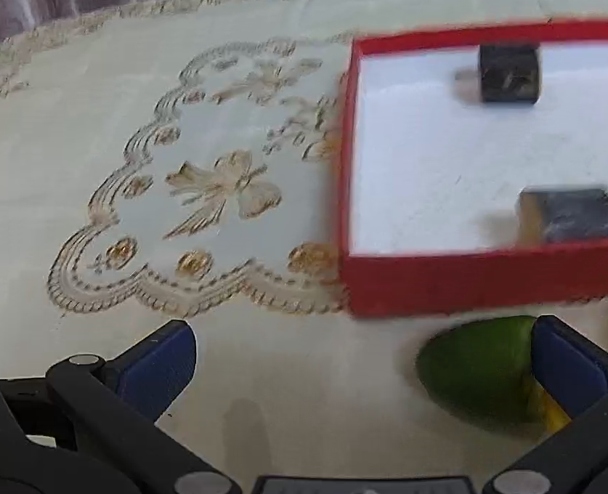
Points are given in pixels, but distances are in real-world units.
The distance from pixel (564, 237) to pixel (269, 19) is 0.378 meters.
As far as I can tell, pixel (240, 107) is 0.342 meters from the camera.
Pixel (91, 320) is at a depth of 0.226 meters.
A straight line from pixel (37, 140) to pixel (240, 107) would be 0.166 meters long.
